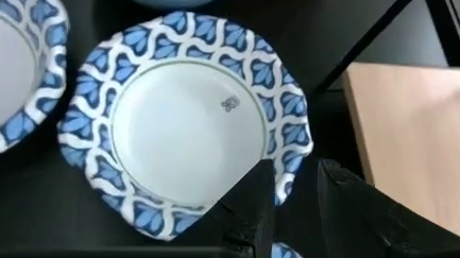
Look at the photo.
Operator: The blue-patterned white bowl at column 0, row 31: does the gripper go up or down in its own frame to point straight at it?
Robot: Up
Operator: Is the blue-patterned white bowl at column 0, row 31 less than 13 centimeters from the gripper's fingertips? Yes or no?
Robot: No
